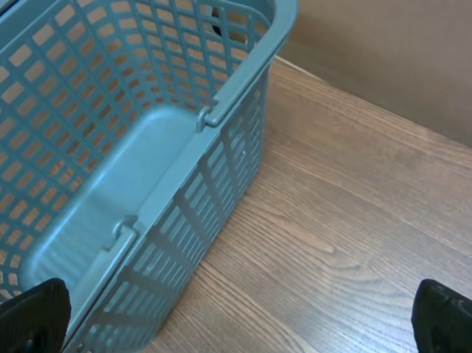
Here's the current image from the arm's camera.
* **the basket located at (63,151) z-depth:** 46.2 centimetres.
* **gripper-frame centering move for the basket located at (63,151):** 24.5 centimetres left, 9.2 centimetres down.
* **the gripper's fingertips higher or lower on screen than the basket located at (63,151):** Lower.
